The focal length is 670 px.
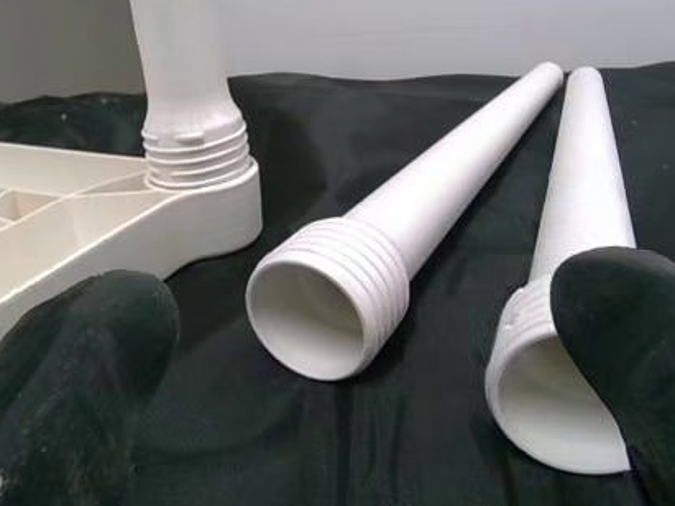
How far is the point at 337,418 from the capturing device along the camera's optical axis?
16.8 centimetres

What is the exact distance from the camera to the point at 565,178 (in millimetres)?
249

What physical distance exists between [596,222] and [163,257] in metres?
0.150

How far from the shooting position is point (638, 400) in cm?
8.2

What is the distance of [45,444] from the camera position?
62 mm

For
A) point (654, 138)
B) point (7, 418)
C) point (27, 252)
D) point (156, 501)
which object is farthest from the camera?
point (654, 138)

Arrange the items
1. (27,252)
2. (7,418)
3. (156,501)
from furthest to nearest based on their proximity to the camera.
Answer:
(27,252), (156,501), (7,418)

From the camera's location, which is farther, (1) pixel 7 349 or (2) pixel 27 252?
(2) pixel 27 252

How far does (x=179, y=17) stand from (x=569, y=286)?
0.199 meters

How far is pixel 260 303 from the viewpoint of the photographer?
0.625 feet

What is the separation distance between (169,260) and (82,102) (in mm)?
321

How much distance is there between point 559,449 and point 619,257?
72 mm

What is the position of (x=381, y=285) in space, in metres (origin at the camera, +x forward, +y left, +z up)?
(0.183, -0.012, -0.009)

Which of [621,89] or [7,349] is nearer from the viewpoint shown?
[7,349]

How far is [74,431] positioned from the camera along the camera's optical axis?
67 millimetres

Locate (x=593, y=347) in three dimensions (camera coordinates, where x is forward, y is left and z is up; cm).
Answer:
(9.1, -3.4, -1.3)

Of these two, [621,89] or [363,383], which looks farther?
[621,89]

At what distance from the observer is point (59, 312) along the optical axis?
0.074 meters

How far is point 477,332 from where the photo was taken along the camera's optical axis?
0.651 ft

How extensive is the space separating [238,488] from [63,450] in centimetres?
9.2

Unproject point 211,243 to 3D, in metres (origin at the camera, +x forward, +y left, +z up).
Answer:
(0.261, 0.050, 0.004)

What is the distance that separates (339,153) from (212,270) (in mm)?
118

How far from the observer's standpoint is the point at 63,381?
0.220 feet
